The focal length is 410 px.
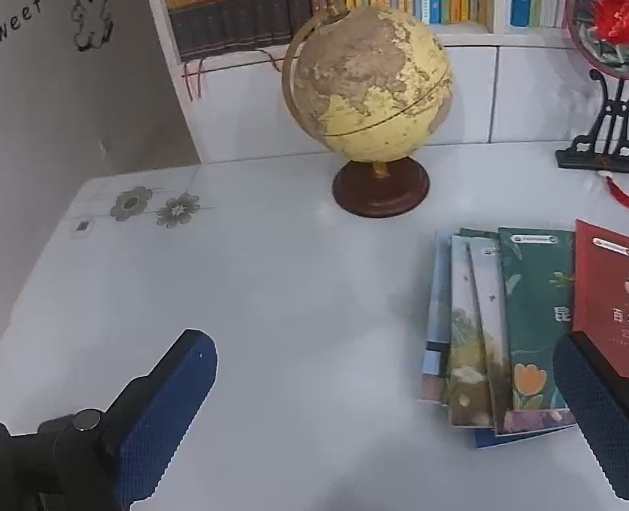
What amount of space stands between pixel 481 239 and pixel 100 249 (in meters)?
0.565

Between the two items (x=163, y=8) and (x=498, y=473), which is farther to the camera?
(x=163, y=8)

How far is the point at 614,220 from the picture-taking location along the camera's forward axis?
45.0 centimetres

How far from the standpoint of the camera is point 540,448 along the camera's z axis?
299mm

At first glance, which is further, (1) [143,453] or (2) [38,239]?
(2) [38,239]

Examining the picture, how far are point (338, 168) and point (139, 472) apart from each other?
58.6 cm

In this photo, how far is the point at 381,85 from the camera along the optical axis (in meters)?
0.372

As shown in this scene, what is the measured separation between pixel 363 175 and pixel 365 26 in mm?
235

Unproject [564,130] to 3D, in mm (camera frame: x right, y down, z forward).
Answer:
(419, -207, 569)

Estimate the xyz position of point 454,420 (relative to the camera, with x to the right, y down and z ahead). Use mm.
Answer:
(116, 146, 318)

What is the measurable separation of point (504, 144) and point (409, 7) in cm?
27.3

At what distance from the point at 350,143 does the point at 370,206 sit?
0.124 m

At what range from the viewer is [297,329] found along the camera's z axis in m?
0.444

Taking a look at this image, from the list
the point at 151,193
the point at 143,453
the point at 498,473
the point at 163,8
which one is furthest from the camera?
the point at 151,193

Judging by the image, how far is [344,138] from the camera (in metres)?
0.423

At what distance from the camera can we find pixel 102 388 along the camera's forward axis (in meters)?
0.430

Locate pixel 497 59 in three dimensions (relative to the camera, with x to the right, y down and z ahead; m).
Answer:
(0.261, -0.286, 0.500)

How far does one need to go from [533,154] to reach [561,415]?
0.438m

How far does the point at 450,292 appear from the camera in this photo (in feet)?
1.351

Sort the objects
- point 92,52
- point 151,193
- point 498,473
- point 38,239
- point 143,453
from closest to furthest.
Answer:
1. point 143,453
2. point 498,473
3. point 151,193
4. point 38,239
5. point 92,52

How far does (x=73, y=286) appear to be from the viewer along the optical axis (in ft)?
1.817

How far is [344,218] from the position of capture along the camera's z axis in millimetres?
548

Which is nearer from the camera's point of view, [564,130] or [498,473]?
[498,473]
